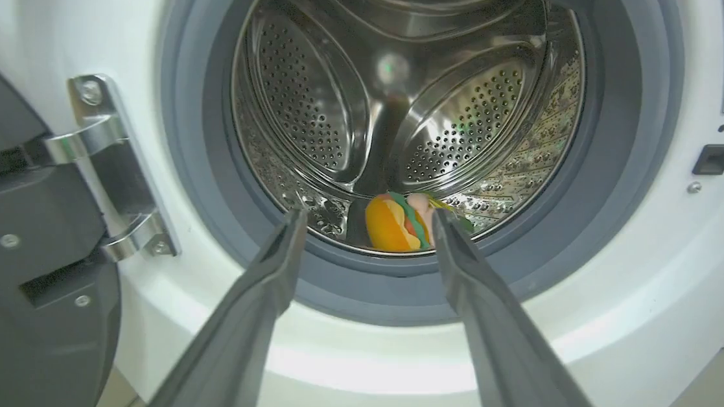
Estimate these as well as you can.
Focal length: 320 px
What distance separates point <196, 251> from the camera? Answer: approximately 0.268 m
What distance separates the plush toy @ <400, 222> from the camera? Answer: approximately 0.444 m
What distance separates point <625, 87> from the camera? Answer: approximately 0.198 m
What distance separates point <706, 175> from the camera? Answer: approximately 0.204 m
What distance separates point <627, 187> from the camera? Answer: approximately 0.211 m
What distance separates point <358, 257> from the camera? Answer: approximately 0.360 m
